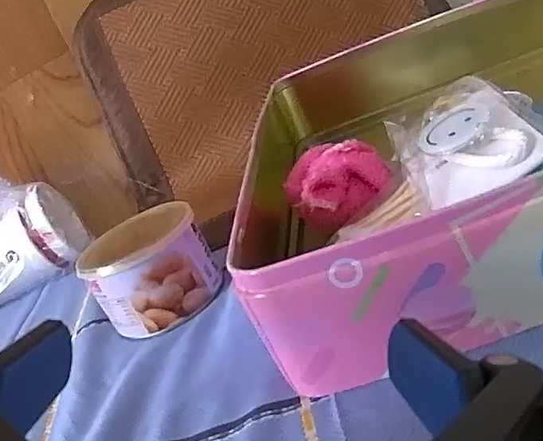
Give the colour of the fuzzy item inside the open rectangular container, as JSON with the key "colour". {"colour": "pink"}
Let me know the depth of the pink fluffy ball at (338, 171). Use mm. 322 millimeters
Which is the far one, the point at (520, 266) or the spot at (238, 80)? the spot at (238, 80)
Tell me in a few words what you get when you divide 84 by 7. It's 12
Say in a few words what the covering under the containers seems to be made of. Woven fabric
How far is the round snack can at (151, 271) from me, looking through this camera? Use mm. 337 millimeters
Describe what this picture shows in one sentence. A pink tin holding a fluffy item and some plastic-wrapped things sits on a blue cloth beside a short round can with nuts pictured on it, with dark gripper tips at the edges of the view.
